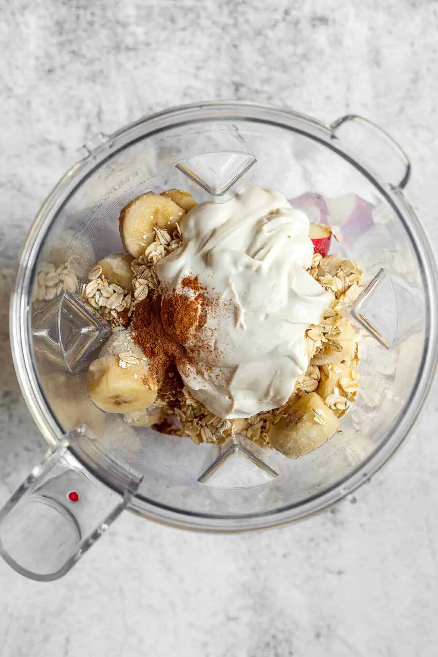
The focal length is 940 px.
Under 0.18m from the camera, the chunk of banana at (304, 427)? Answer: Nope.
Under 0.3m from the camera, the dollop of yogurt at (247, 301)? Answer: Nope.
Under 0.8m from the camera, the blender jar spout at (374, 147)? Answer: Yep.
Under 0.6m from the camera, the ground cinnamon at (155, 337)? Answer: Yep.
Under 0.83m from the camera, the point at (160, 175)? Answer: Yep.
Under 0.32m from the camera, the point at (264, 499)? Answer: Nope.
